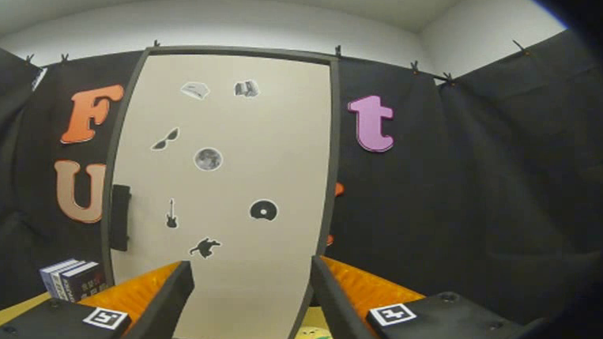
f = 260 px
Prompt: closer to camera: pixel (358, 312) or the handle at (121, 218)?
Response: Pixel (358, 312).

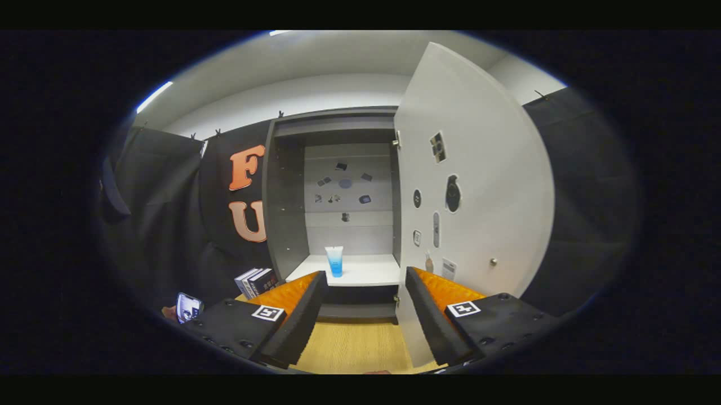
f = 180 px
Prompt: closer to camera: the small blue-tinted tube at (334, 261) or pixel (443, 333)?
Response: Pixel (443, 333).

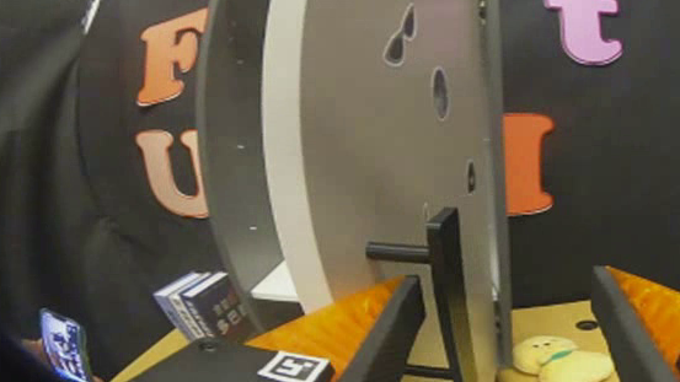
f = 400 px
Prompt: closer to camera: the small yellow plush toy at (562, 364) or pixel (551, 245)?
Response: The small yellow plush toy at (562, 364).

